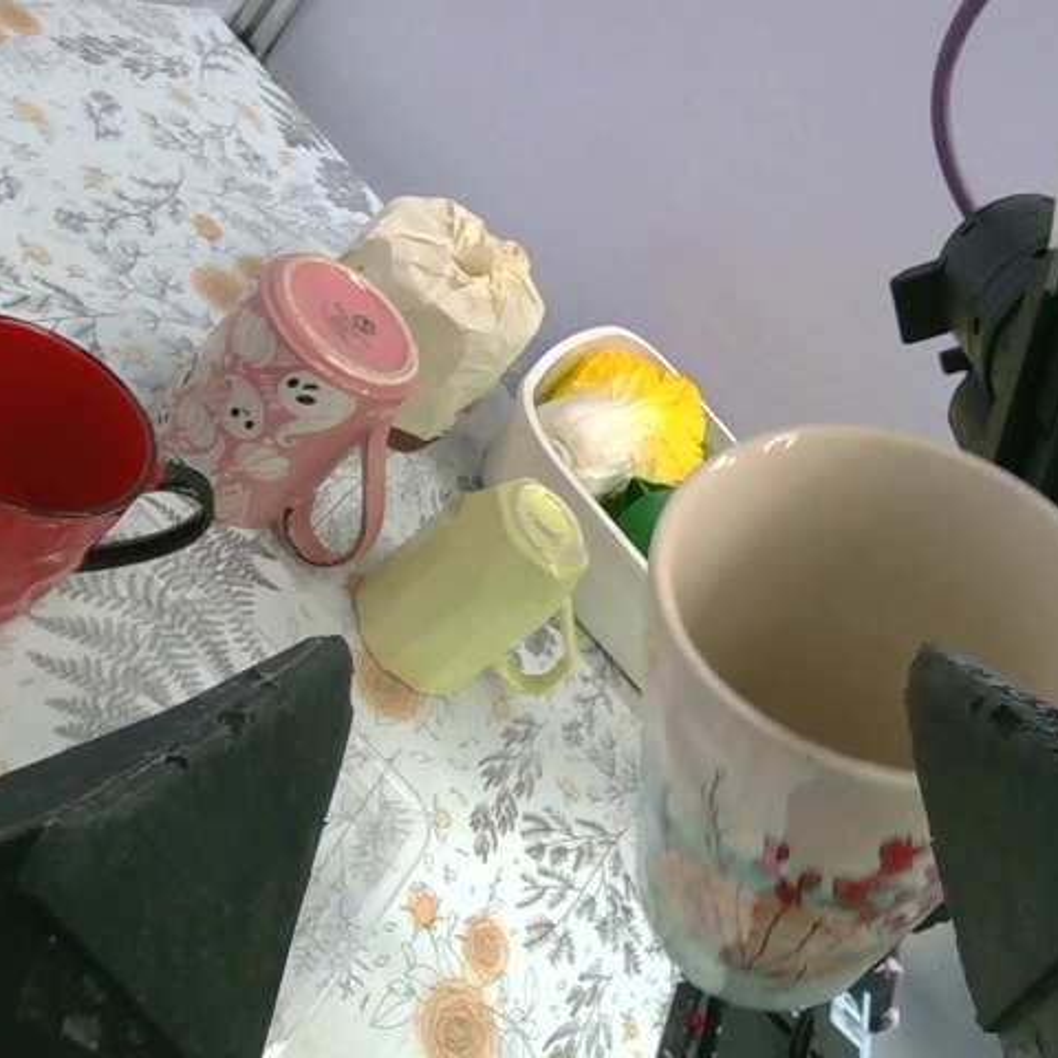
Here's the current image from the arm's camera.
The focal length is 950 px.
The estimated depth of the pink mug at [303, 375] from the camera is 41.8 centimeters.
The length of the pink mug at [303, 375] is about 13.7 centimeters.
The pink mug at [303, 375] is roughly 9.3 centimeters across.
